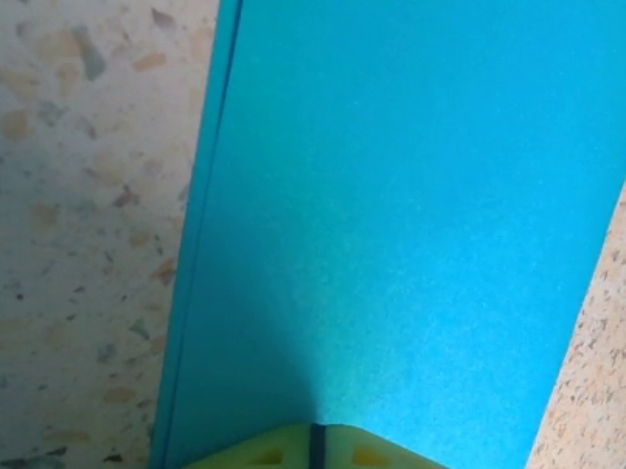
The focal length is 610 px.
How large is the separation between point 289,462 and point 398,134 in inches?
1.80

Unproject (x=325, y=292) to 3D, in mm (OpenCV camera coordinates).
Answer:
(2, 8, 85)

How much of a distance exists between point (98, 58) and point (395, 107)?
0.040 metres

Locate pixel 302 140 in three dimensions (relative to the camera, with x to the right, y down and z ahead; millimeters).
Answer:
(-1, -11, 74)

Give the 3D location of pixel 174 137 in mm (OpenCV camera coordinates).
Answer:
(-15, -10, 64)

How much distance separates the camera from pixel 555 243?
0.399 feet

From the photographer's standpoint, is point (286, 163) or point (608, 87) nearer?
point (286, 163)

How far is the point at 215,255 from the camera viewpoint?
0.072 m

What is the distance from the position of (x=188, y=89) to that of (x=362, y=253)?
0.036 meters

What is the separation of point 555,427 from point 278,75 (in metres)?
0.129

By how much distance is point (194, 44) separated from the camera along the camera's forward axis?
6.1 cm

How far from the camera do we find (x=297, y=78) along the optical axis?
70 mm

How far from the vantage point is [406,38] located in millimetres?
79

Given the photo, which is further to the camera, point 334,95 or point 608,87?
point 608,87

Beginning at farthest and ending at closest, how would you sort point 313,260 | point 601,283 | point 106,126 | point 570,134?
point 601,283
point 570,134
point 313,260
point 106,126

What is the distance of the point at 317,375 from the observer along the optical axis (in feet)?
0.295

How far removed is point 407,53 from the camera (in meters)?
0.080

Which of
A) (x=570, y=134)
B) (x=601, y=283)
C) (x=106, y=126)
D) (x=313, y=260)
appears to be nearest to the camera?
(x=106, y=126)

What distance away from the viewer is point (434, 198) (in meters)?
0.093

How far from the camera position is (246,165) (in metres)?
0.070

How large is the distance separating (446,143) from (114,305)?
0.053 metres

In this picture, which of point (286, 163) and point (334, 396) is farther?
point (334, 396)
